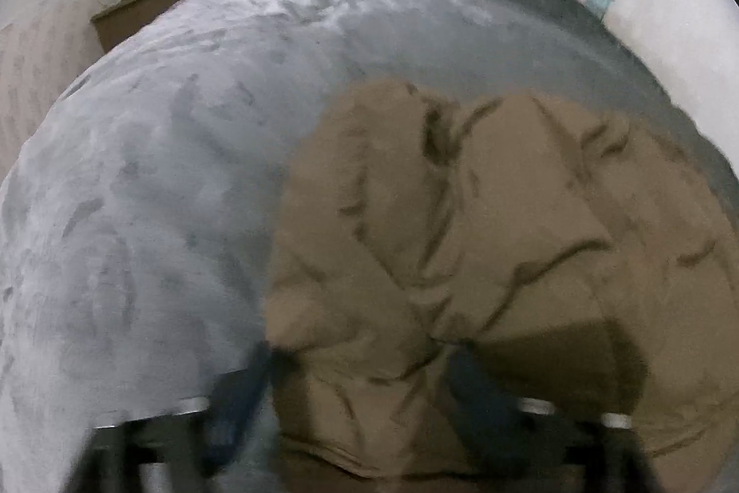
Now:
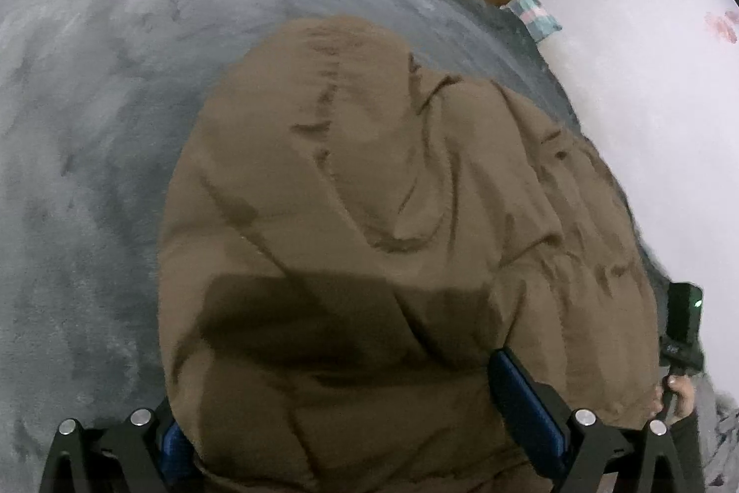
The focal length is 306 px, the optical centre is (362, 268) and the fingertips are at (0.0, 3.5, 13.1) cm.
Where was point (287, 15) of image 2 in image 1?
[349, 73]
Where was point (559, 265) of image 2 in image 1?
[604, 268]
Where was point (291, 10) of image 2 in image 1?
[351, 67]
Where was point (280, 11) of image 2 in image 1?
[342, 72]
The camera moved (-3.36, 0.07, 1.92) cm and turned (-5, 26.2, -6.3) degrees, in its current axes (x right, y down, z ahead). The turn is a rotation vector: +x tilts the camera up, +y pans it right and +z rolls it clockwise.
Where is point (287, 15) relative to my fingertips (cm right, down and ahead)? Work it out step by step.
Match in image 1: (349, 73)
Lens distortion: too large to triangulate
Depth by eye ≈ 17.5 cm
Right of the camera ≈ -6.0 cm
Down from the camera ≈ -20.1 cm
From the fingertips = (right, down, depth) − fingertips = (-6.0, -20.1, 17.5) − (0.0, 3.5, 13.1) = (-6.0, -23.6, 4.4) cm
Between the fingers? no
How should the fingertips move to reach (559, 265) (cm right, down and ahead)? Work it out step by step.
Match in image 1: (604, 268)
Lens distortion: too large to triangulate
Depth by eye ≈ 12.9 cm
Right of the camera ≈ 9.7 cm
Down from the camera ≈ -0.1 cm
From the fingertips = (right, down, depth) − fingertips = (9.7, -0.1, 12.9) − (0.0, 3.5, 13.1) = (9.7, -3.6, -0.2) cm
Between the fingers? no
